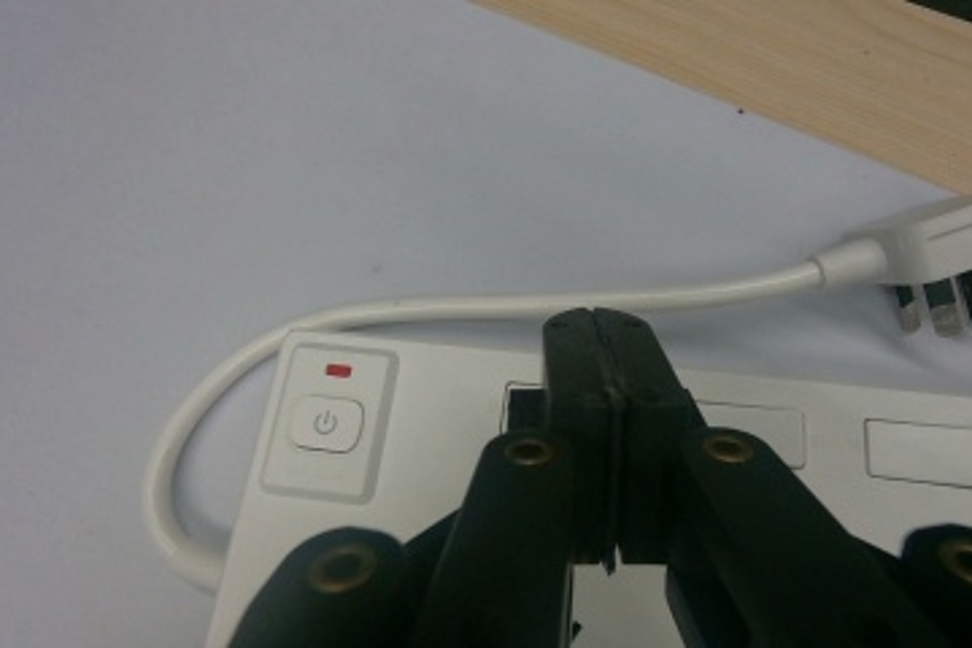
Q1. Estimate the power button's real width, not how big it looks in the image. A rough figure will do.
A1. 17 mm

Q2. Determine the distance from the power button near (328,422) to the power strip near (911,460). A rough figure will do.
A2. 141 mm

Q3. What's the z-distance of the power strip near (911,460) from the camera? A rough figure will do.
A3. 138 mm

